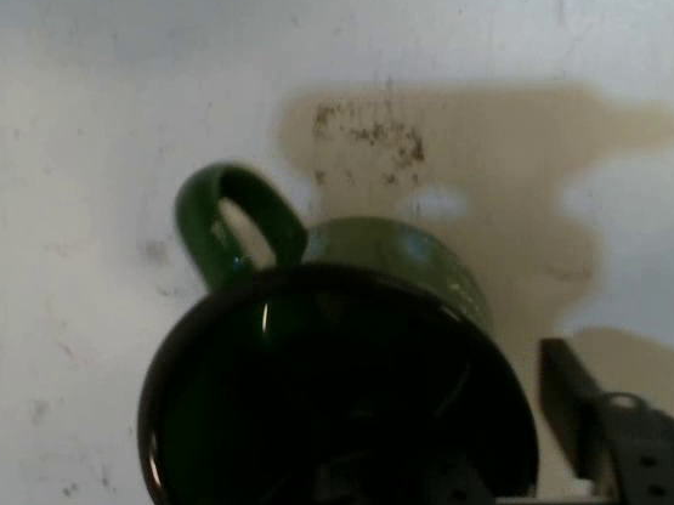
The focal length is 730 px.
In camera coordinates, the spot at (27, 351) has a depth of 10.3 inches.
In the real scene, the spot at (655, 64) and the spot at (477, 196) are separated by 2.4 inches, point to point.
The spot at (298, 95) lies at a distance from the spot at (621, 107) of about 3.7 inches.
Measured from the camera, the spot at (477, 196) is 8.8 inches away.
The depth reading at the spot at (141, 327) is 9.9 inches.
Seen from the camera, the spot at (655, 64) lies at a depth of 8.1 inches.
